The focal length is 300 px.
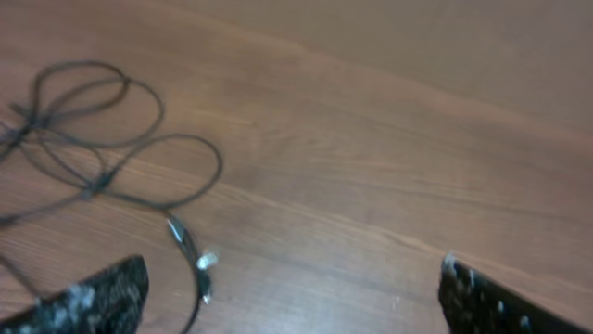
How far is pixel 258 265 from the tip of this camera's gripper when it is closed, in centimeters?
25.4

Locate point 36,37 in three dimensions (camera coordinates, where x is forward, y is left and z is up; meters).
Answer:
(0.474, 0.415, 0.206)

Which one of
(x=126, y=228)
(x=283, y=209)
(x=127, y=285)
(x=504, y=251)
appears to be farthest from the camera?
(x=504, y=251)

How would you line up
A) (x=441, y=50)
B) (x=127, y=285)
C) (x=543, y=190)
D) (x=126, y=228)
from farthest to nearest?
(x=441, y=50)
(x=543, y=190)
(x=126, y=228)
(x=127, y=285)

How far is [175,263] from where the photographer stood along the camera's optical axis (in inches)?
12.52

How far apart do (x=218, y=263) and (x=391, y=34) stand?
0.511 m

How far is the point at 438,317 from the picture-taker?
340mm

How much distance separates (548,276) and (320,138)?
0.366m

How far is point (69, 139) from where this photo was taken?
14.95 inches

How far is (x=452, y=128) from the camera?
554 millimetres

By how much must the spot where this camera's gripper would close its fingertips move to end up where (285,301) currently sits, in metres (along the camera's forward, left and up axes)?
(0.223, 0.011, -0.107)

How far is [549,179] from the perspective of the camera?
0.524 meters

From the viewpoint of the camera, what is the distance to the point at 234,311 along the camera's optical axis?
0.302 m

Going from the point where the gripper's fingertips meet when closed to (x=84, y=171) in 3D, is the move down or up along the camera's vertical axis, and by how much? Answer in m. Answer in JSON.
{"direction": "up", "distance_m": 0.029}

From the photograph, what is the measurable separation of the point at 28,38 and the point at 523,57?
84.9 cm

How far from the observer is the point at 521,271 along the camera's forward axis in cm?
39.9

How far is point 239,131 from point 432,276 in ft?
1.058

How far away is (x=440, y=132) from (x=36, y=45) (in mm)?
679

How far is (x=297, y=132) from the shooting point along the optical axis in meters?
0.467

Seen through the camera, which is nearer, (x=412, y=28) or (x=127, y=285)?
(x=127, y=285)

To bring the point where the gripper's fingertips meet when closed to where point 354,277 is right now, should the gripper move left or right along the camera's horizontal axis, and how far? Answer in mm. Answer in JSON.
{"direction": "right", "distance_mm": 67}

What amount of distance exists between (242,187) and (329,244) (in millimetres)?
131

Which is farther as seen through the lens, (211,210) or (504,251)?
(504,251)

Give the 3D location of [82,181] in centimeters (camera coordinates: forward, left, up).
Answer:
(35.1, 25.2, -1.6)

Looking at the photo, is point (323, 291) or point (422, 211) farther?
point (422, 211)

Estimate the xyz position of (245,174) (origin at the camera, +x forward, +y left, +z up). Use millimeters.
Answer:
(402, 70, -10)

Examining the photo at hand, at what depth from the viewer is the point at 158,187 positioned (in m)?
0.366
